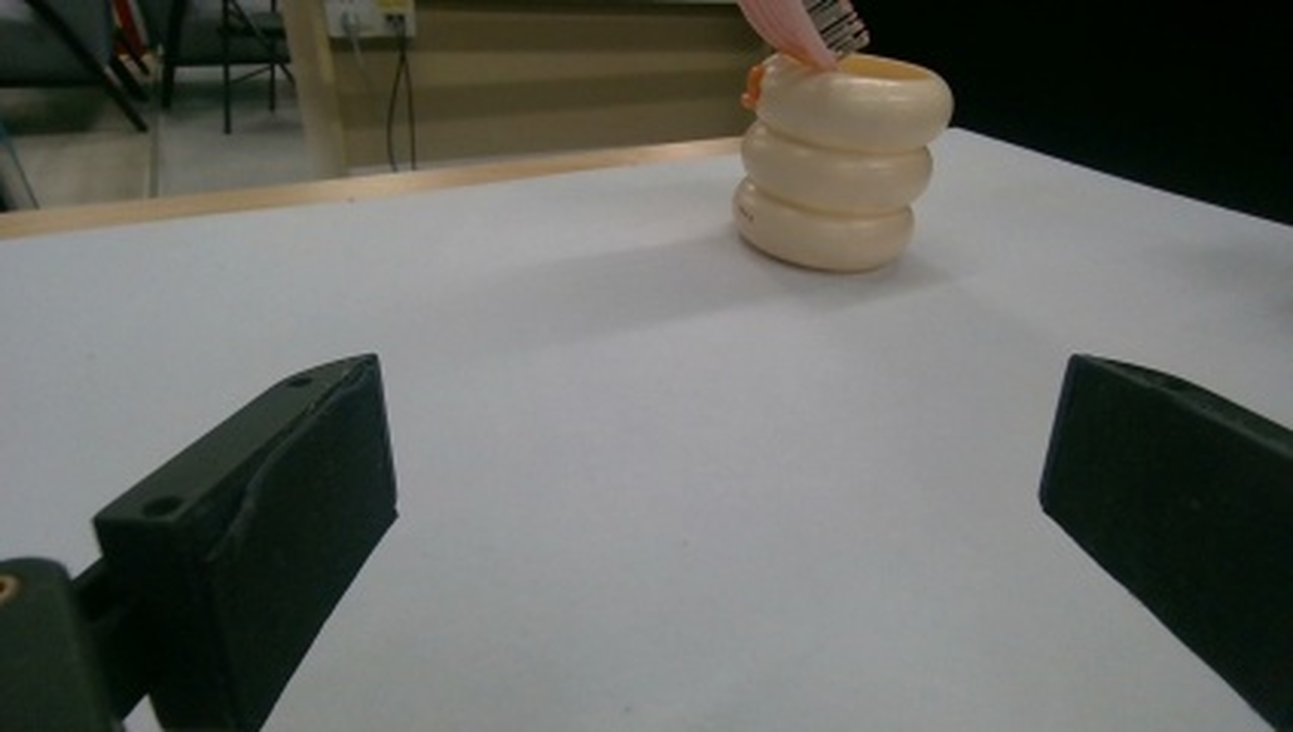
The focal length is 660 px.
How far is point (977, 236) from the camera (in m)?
0.428
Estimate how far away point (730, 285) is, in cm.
34.3
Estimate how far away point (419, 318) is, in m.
0.292
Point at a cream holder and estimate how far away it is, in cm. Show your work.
Location: (837, 160)
Edges: (741, 147), (928, 174)
Span in pixels = √((928 − 741)² + (174 − 147)²) = 189 px
Real span ≈ 9.8 cm
Depth = focal length × real span ÷ span in pixels = 660 × 9.8 ÷ 189 = 34.2 cm
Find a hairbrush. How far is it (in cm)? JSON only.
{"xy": [797, 32], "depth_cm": 29.6}
